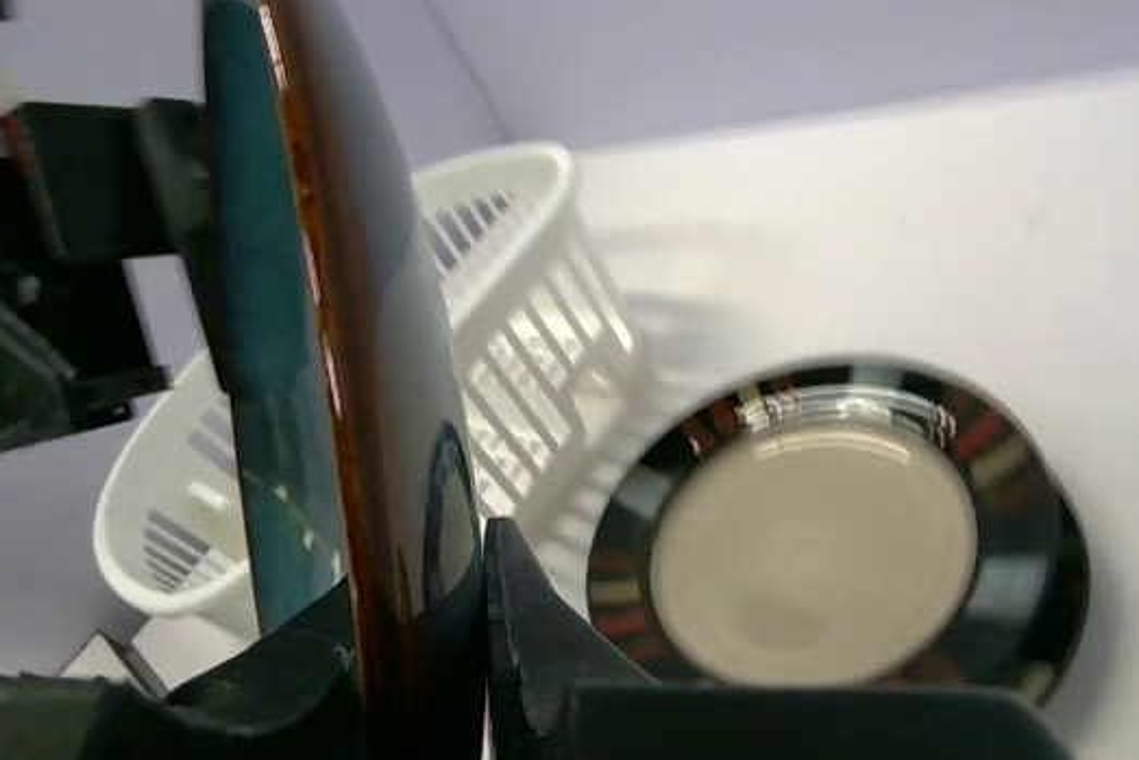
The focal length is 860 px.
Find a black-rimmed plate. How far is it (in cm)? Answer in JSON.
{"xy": [850, 521], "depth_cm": 42.3}
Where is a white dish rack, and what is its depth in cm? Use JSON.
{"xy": [173, 547], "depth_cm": 67.4}
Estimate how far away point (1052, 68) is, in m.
0.584
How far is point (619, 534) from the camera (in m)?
0.478
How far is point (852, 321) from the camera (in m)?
0.541
